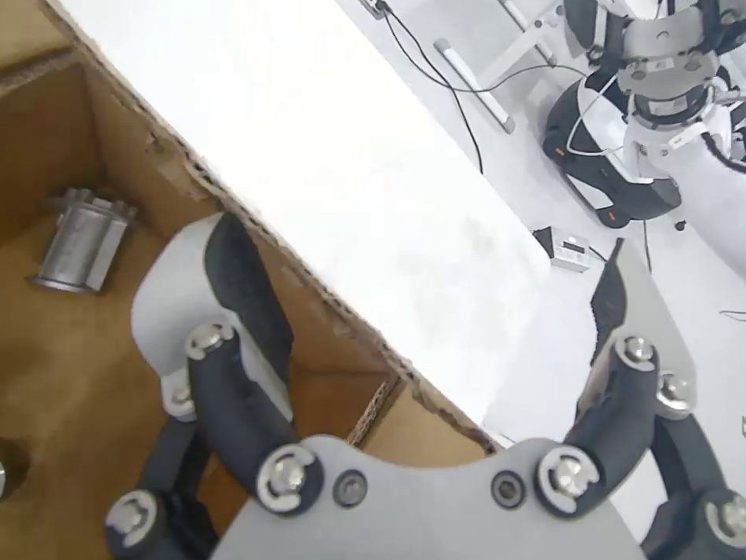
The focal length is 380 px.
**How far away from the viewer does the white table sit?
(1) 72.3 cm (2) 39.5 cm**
(2) 39.5 cm

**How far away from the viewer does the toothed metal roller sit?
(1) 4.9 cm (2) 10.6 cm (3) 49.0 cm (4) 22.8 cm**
(4) 22.8 cm

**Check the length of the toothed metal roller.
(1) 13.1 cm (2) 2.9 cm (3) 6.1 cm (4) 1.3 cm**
(3) 6.1 cm

